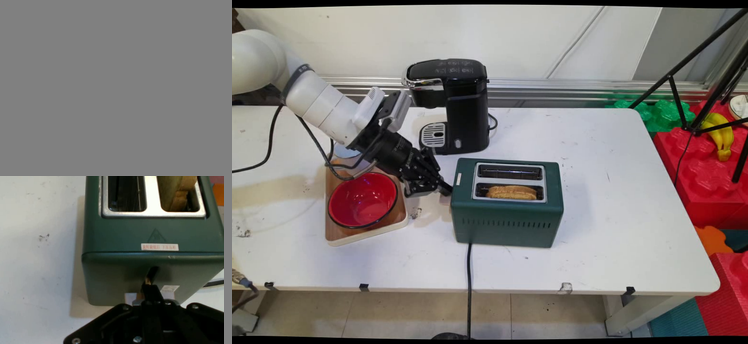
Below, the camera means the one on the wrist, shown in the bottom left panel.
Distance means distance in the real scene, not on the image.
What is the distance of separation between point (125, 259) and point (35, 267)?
0.22 m

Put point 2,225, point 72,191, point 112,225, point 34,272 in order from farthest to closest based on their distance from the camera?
point 72,191
point 2,225
point 34,272
point 112,225

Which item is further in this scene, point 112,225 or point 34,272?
point 34,272

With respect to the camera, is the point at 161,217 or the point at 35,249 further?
the point at 35,249

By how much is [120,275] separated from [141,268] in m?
0.02

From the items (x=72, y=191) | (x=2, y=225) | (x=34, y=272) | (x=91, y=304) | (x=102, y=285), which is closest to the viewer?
(x=102, y=285)

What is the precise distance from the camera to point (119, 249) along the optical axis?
0.17 meters

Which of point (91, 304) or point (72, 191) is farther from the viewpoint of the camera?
point (72, 191)

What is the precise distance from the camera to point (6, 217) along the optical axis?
38.1cm

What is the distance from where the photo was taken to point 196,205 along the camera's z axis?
0.20 m

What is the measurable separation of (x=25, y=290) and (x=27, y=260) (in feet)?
0.17

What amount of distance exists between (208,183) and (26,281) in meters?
0.28

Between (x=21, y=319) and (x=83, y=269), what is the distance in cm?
17.4

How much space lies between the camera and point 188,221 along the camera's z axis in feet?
0.61

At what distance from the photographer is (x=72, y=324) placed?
0.995 feet

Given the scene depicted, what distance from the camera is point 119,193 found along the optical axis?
1.048 feet

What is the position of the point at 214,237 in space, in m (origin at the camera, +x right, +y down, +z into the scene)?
(0.086, -0.019, 0.181)

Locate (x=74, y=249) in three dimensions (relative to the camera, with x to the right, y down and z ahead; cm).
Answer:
(-6.4, -1.8, 35.7)

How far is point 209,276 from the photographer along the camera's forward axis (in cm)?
20.0

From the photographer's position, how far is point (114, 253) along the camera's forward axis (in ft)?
0.56

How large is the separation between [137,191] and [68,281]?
0.578ft

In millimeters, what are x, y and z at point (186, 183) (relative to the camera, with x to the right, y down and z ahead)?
(67, -69, 192)

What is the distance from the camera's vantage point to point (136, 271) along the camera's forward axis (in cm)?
18.8
